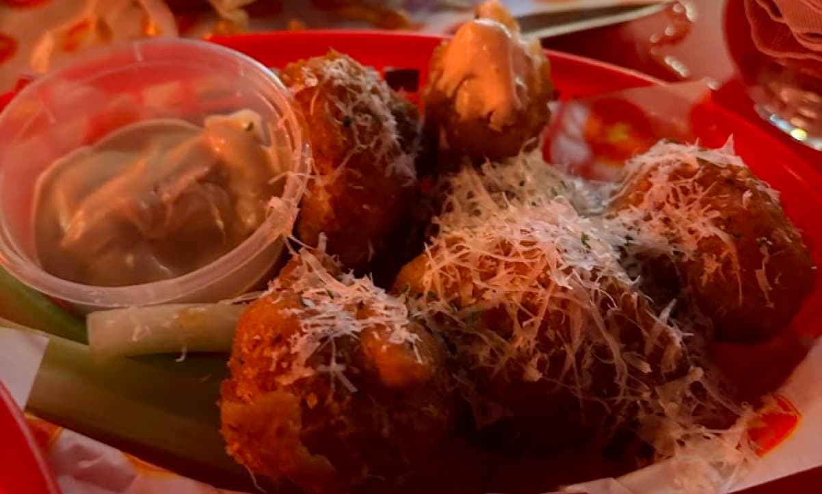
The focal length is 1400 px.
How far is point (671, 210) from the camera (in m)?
0.29
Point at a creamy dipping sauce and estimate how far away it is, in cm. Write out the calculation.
Position in the image: (153, 200)
Opposite edges: (35, 241), (271, 158)
Apparent size = √((271 - 35)² + (241 - 158)²) = 250 px
Actual size ≈ 5.7 cm
Distance from the camera = focal length · actual size / apparent size = 1400 · 5.7 / 250 = 31.9 cm
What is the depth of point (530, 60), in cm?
31.9
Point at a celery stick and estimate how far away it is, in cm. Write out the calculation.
Position in the image: (163, 330)
Opposite edges: (89, 334), (235, 325)
Apparent size = √((235 - 89)² + (334 - 325)²) = 146 px
Actual size ≈ 3.0 cm
Distance from the camera = focal length · actual size / apparent size = 1400 · 3.0 / 146 = 28.8 cm
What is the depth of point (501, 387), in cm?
27.1
